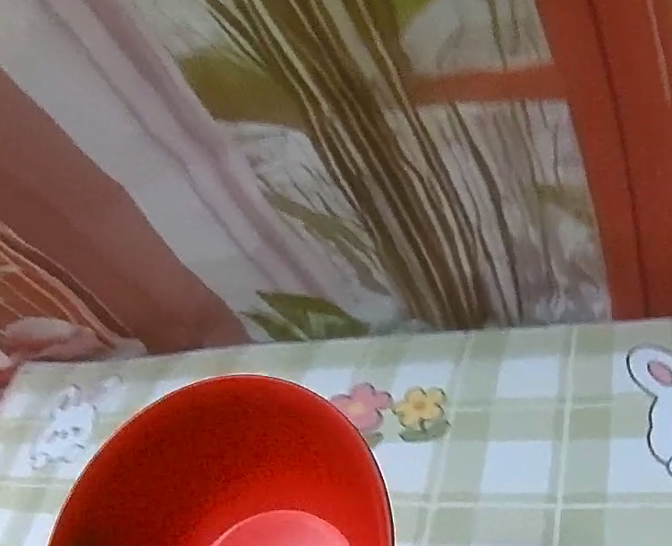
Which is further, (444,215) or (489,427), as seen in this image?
(444,215)

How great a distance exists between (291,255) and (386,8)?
198 mm

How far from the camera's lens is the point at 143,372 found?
20.58 inches

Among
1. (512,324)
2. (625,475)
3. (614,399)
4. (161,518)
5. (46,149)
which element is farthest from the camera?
(512,324)

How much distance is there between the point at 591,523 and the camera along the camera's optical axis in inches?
11.10

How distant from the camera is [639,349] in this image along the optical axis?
1.153 feet

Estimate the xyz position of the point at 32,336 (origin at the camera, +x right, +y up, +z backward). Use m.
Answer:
(-0.289, -0.048, -0.591)

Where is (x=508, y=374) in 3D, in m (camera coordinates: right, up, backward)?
(0.099, -0.057, -0.374)

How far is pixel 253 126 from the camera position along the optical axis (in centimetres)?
37.6

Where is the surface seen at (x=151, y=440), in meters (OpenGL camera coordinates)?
(-0.052, -0.046, -0.179)

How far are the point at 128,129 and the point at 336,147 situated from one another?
127 mm

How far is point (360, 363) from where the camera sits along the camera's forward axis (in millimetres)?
429

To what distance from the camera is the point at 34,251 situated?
491 mm

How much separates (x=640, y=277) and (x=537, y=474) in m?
0.145

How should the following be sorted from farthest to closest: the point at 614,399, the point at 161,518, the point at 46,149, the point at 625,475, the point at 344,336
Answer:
1. the point at 344,336
2. the point at 46,149
3. the point at 614,399
4. the point at 625,475
5. the point at 161,518

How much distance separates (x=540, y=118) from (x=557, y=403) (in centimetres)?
15.1

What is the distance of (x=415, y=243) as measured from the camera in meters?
0.425

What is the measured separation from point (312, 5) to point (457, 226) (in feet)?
0.540

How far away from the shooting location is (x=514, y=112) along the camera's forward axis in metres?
0.326

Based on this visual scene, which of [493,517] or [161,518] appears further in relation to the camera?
[493,517]

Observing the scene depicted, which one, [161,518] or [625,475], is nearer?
[161,518]

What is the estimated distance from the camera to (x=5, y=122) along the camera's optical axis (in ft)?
1.268

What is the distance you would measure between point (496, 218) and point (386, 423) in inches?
5.38
